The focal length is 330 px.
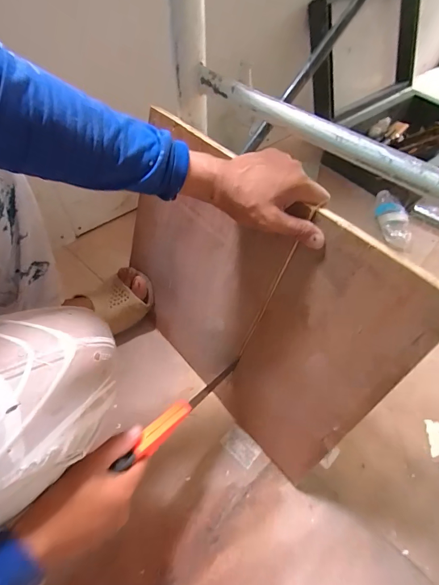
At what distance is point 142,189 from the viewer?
345 millimetres

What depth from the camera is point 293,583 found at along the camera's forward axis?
0.442m

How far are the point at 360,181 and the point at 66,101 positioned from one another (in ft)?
2.786

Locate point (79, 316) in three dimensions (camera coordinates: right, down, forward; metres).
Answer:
(-0.142, 0.025, 0.336)

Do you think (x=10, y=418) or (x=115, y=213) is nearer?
(x=10, y=418)

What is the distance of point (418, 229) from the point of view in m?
0.845

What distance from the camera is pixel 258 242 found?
0.435 meters

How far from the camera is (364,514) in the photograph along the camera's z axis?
0.496 meters

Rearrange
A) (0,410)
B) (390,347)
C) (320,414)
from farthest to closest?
(320,414)
(390,347)
(0,410)

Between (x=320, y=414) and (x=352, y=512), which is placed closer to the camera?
(x=320, y=414)

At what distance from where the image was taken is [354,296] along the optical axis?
0.358m

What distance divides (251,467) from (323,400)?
19.0 cm

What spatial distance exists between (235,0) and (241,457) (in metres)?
1.289

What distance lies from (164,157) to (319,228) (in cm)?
17.6

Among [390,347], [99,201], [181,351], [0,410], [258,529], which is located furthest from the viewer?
[99,201]

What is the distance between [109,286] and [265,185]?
40.8cm

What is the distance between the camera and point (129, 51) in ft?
1.760

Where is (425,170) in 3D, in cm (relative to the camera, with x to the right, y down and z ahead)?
(18.7, -11.1, 30.8)

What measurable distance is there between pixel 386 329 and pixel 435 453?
0.353 meters

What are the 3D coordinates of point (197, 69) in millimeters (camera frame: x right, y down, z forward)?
(-28, -290, 436)

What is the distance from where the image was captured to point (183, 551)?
1.518 feet

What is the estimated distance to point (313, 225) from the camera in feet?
1.187

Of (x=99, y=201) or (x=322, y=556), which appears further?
(x=99, y=201)
